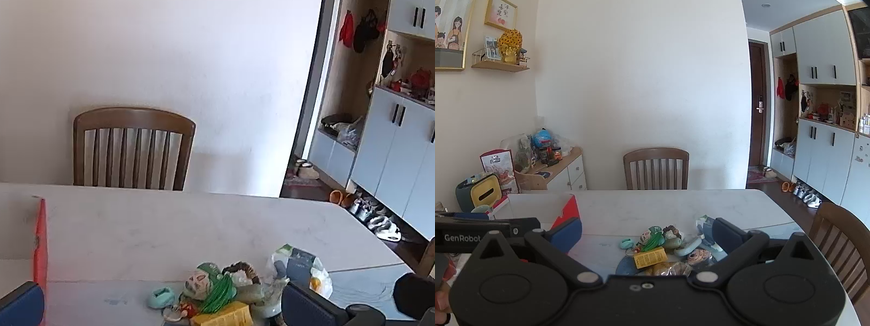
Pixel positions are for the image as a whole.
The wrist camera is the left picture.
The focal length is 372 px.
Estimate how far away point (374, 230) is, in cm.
232.1
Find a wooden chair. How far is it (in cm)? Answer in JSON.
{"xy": [134, 147], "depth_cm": 139.5}
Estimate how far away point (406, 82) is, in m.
2.344
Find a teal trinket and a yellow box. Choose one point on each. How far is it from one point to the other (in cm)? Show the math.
Teal trinket: pixel (161, 296), depth ≈ 48.4 cm
Yellow box: pixel (220, 321), depth ≈ 42.9 cm
Difference in the image plane ≈ 7.5 cm
Depth difference = 48.4 - 42.9 = 5.5 cm
Total distance = √(difference in the image plane² + depth difference²) = √(7.5² + 5.5²) = 9.3 cm
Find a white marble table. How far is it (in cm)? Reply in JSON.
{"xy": [146, 232], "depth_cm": 66.3}
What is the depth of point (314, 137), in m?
3.200
